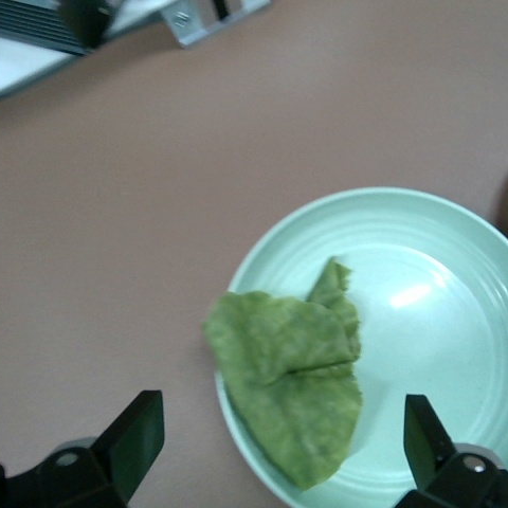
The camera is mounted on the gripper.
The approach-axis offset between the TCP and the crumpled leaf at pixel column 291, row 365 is 75 millimeters.
